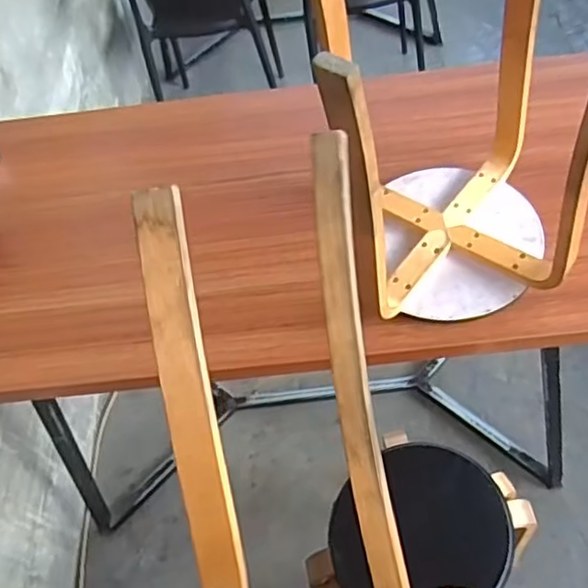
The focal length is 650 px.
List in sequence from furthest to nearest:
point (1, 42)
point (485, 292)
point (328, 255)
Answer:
point (1, 42) > point (485, 292) > point (328, 255)

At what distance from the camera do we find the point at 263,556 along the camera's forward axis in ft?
4.654

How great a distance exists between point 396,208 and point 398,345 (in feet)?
0.692

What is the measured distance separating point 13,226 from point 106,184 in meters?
0.184

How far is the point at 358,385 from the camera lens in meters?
0.398

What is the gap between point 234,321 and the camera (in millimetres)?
975

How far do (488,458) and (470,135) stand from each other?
31.08 inches

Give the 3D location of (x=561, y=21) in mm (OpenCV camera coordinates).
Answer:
(953, -971, 2183)

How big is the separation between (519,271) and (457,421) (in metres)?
0.754

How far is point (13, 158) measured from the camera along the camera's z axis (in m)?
1.229

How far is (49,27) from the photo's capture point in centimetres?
172.7

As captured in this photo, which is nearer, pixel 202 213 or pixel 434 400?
pixel 202 213

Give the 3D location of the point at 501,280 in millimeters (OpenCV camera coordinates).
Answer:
(293, -20, 882)

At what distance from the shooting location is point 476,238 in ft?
3.003

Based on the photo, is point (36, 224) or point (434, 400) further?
point (434, 400)

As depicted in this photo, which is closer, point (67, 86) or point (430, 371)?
point (430, 371)

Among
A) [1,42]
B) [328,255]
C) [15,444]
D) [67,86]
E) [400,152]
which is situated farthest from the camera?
[67,86]

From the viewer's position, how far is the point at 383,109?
1.099m

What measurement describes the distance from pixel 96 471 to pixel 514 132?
1.255 meters

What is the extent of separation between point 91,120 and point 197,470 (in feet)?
2.833

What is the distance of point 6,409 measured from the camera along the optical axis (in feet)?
4.379

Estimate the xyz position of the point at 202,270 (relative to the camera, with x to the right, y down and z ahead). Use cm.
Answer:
(-13.3, -3.7, 99.7)

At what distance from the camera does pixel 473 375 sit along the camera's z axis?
1.591m
